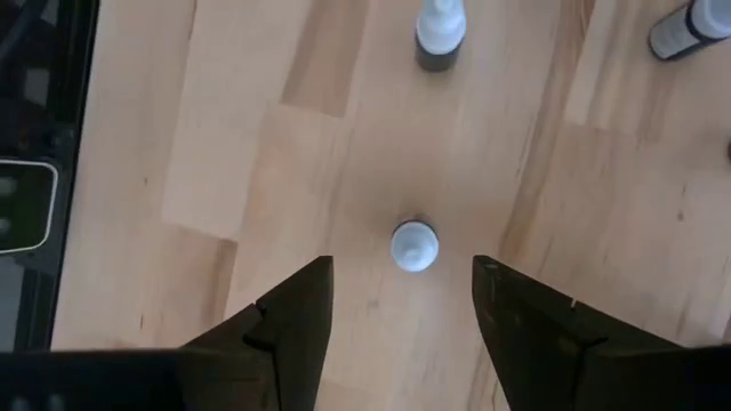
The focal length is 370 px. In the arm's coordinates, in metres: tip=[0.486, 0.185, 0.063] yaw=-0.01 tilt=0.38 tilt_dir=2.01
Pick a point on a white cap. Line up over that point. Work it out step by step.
White cap: at (415, 241)
Where the gripper would land: (412, 257)
Offset right in the picture ≈ 0.001 m
Offset up in the picture ≈ 0.006 m
Picture right, in the arm's axes = (cos(yaw), sin(yaw)) = (cos(-0.01), sin(-0.01)) = (1.000, -0.010)
Picture up, in the arm's axes = (-sin(yaw), cos(yaw)) = (0.010, 1.000)
Move = offset right × picture right + offset up × picture up = 0.001 × (1.000, -0.010) + 0.006 × (0.010, 1.000) = (0.001, 0.006) m
Goal = tip + move = (0.486, 0.185) + (0.001, 0.006) = (0.487, 0.191) m
Length of the move = √(0.001² + 0.006²) = 0.006 m
Already lined up (within 0.02 m)? 0.006 < 0.02, so yes
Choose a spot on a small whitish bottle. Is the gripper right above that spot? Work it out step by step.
Small whitish bottle: at (693, 27)
Where the gripper would land: (412, 257)
Offset right in the picture ≈ 0.098 m
Offset up in the picture ≈ 0.082 m
Picture right, in the arm's axes = (cos(yaw), sin(yaw)) = (cos(-0.01), sin(-0.01)) = (1.000, -0.010)
Picture up, in the arm's axes = (-sin(yaw), cos(yaw)) = (0.010, 1.000)
Move = offset right × picture right + offset up × picture up = 0.098 × (1.000, -0.010) + 0.082 × (0.010, 1.000) = (0.099, 0.081) m
Goal = tip + move = (0.486, 0.185) + (0.099, 0.081) = (0.585, 0.266) m
Length of the move = √(0.099² + 0.081²) = 0.128 m
Lined up (within 0.02 m)? 0.128 ≥ 0.02, so no
